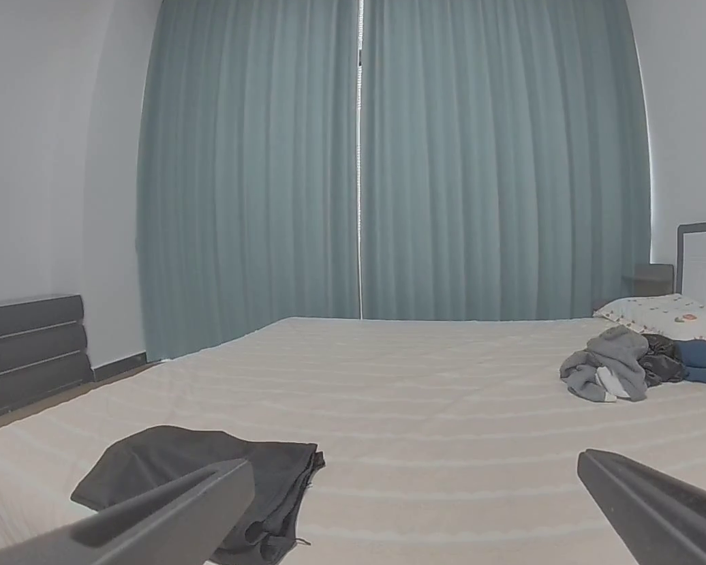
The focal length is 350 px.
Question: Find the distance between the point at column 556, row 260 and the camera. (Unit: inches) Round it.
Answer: 67 in

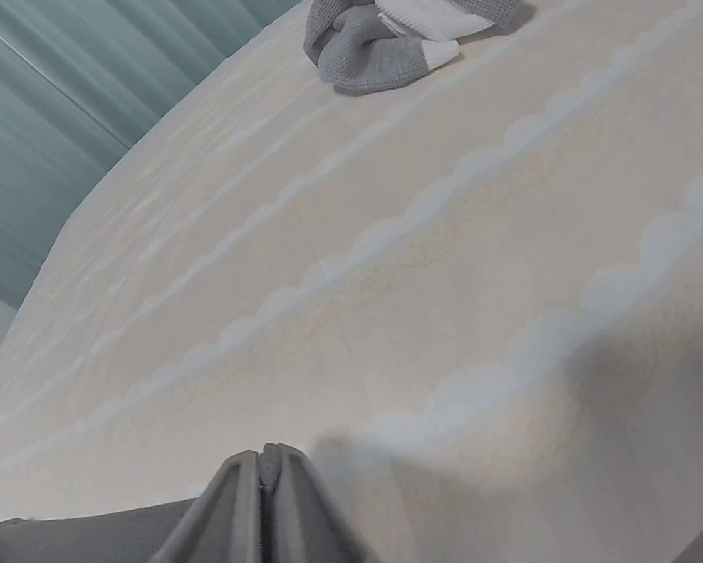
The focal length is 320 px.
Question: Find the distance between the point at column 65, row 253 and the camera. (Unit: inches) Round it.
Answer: 22 in

